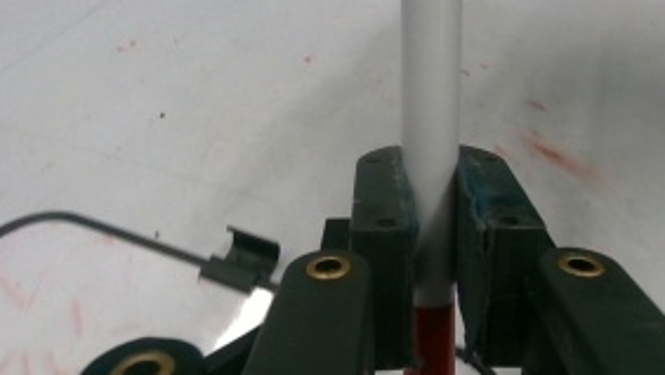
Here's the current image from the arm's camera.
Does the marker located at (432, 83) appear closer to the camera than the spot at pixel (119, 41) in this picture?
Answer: yes
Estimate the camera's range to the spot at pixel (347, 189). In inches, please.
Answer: Approximately 7.2in.
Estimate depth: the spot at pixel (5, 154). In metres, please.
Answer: Around 0.200m.
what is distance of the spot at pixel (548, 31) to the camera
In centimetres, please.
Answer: The depth is 26.2cm.
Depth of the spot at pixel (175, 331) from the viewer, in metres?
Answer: It's roughly 0.142m from the lens.
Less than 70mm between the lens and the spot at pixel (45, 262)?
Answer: no
